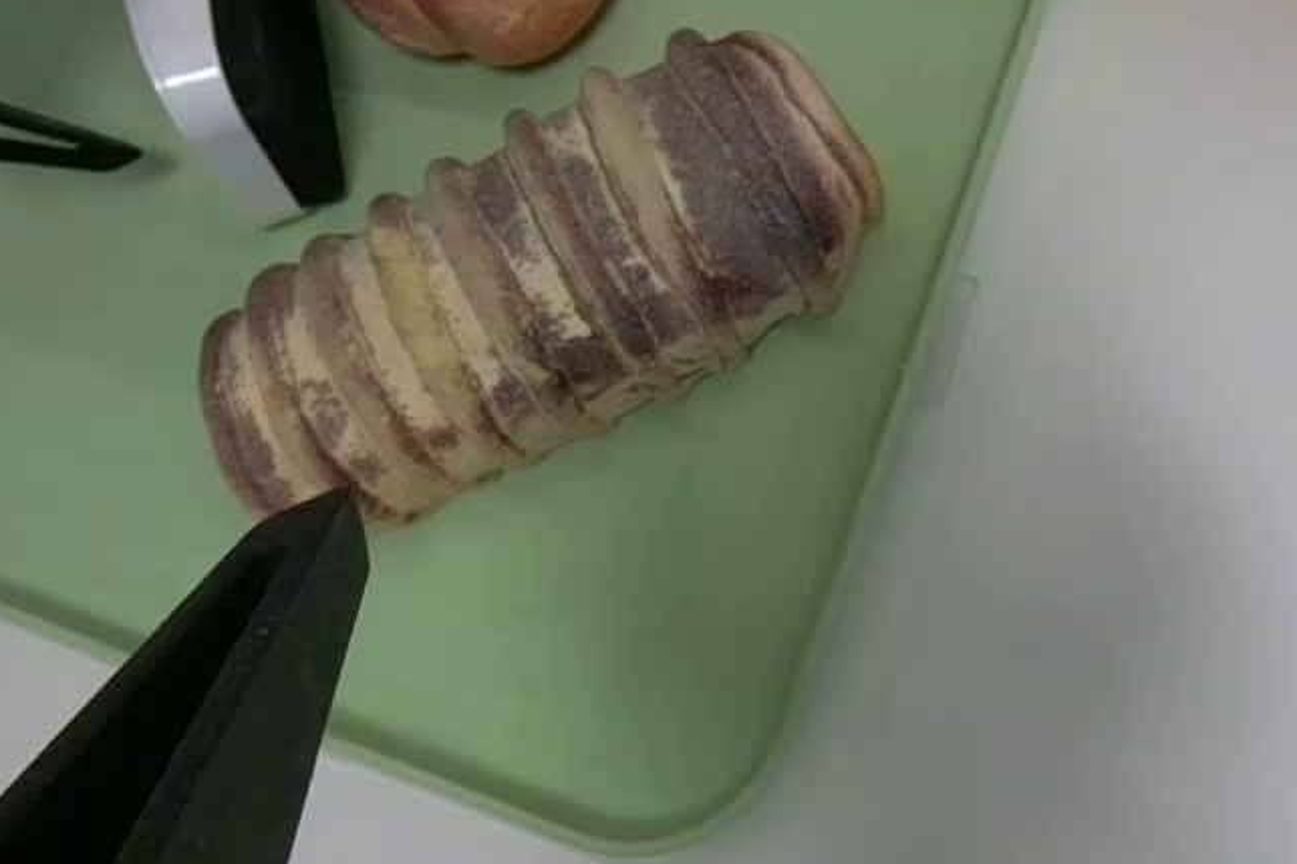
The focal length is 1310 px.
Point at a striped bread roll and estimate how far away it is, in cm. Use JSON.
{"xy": [587, 268], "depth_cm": 25.8}
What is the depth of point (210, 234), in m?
0.333
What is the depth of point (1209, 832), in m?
0.246
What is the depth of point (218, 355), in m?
0.279
